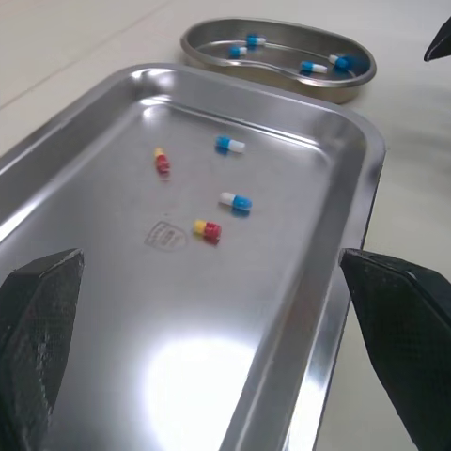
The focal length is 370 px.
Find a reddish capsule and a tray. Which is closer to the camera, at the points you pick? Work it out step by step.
Reddish capsule: pixel (163, 166), depth ≈ 25.5 cm
Tray: pixel (211, 41), depth ≈ 38.2 cm
Depths: 25.5 < 38.2
Closer: reddish capsule
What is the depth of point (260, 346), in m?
0.171
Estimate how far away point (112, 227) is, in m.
0.217
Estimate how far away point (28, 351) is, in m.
0.064
